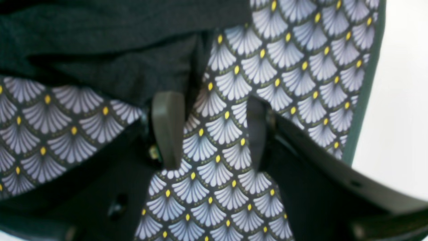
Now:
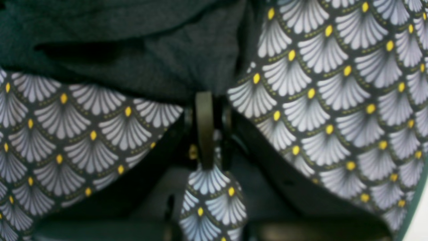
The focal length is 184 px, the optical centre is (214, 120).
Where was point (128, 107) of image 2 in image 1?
[105, 107]
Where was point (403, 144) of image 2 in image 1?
[319, 136]
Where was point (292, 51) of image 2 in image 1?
[237, 67]
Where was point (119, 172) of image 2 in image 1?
hidden
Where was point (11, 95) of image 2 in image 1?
[3, 96]
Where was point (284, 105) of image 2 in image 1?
[232, 107]
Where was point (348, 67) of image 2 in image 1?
[277, 80]
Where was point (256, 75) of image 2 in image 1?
[210, 83]
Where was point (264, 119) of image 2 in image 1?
[217, 117]
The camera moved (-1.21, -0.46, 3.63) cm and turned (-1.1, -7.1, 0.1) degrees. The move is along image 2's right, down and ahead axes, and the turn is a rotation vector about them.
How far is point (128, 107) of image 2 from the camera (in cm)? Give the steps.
Same point in image 1: (105, 107)
Lens distortion: small
Corrected for the turn = (105, 107) rotated by (1.1, 7.1, -0.1) degrees = (134, 105)
Shift in x = 134 − 128 = 6 px, too small to triangulate
Estimated depth ≈ 11.7 cm
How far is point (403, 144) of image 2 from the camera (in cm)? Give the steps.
Same point in image 1: (319, 136)
Lens distortion: small
Corrected for the turn = (319, 136) rotated by (1.1, 7.1, -0.1) degrees = (352, 133)
Shift in x = 352 − 403 = -51 px
Pixels from centre = 352 − 214 = 138 px
Depth = (focal length × move right − pixels from centre × move ahead) / shift = (184 × (-1.21) − 138 × 3.63) / (-51) = (-222.64 − 500.94) / (-51) = -723.58 / (-51) = 14.2 cm
